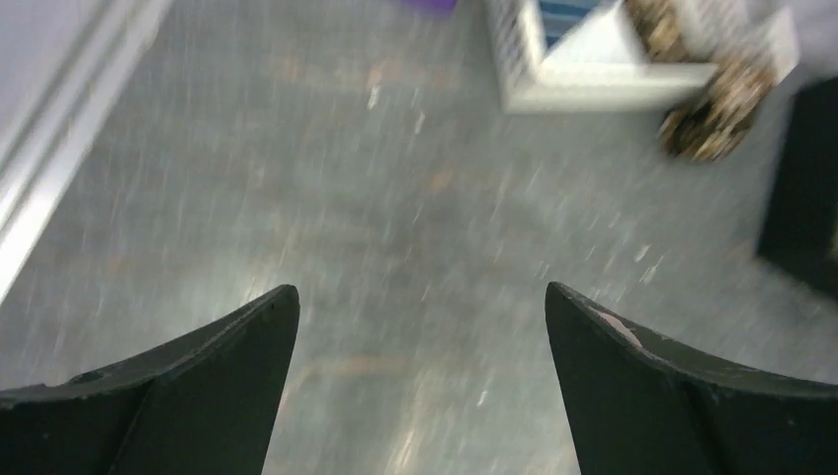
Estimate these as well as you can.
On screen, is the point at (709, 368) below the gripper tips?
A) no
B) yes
B)
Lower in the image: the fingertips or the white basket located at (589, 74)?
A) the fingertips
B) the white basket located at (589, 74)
A)
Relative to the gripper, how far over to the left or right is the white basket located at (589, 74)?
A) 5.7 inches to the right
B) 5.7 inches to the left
A)
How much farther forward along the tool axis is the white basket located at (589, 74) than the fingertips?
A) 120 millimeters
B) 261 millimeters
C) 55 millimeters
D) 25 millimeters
B)
